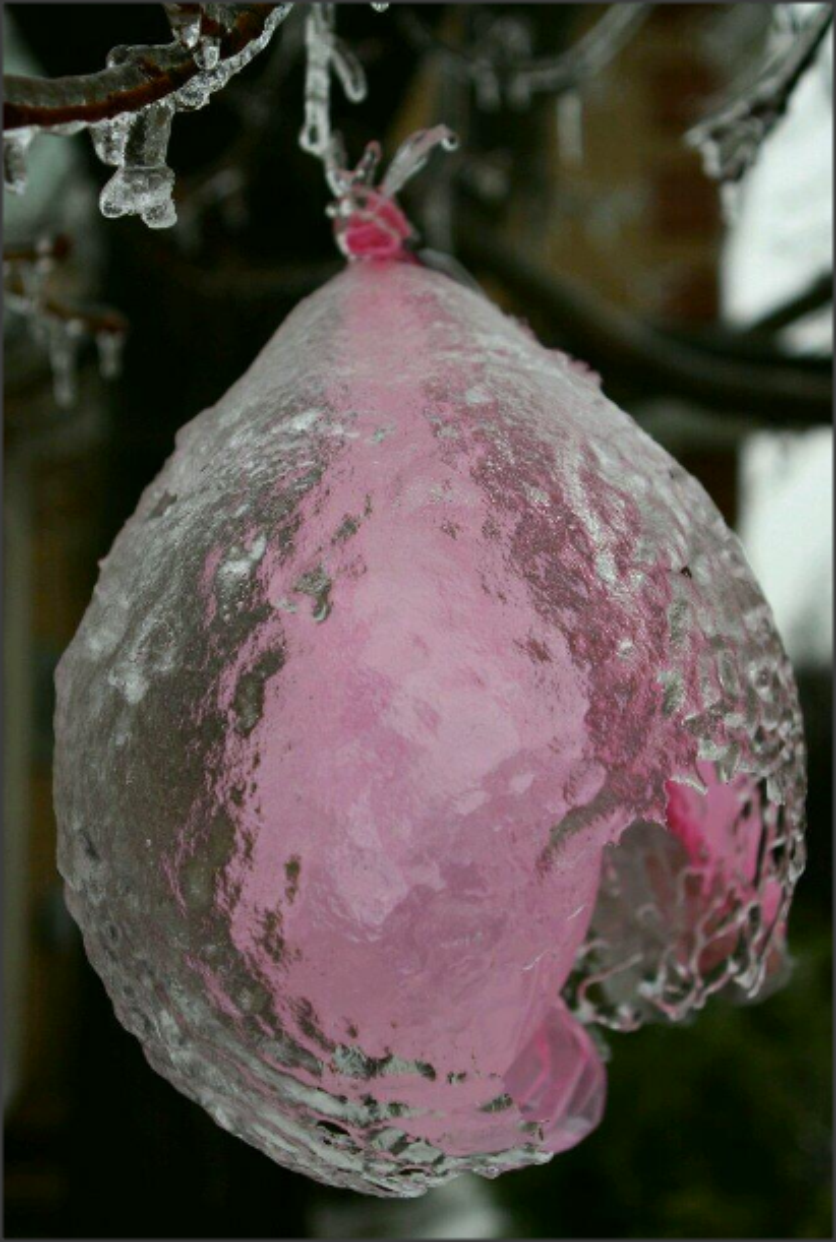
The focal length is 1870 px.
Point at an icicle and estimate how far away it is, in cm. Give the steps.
Position in the image: (145, 171)
Edge pixels: (137, 214), (155, 104)
Span in the image = sqrt((155 - 137)**2 + (214 - 104)**2) = 111 px
Actual span ~ 2.5 cm
Depth = focal length * actual span / span in the image = 1870 * 2.5 / 111 = 42.1 cm
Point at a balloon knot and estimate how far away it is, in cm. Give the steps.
Position in the image: (371, 226)
Edge pixels: (336, 202), (413, 257)
Span in the image = sqrt((413 - 336)**2 + (257 - 202)**2) = 95 px
Actual span ~ 2.7 cm
Depth = focal length * actual span / span in the image = 1870 * 2.7 / 95 = 53.1 cm
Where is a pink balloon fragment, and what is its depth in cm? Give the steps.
Position in the image: (422, 742)
Edge pixels: (397, 222), (405, 1190)
Span in the image = sqrt((405 - 397)**2 + (1190 - 222)**2) = 968 px
Actual span ~ 23.0 cm
Depth = focal length * actual span / span in the image = 1870 * 23.0 / 968 = 44.4 cm
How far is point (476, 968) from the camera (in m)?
0.435
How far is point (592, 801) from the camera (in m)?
0.435
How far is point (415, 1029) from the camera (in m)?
0.436
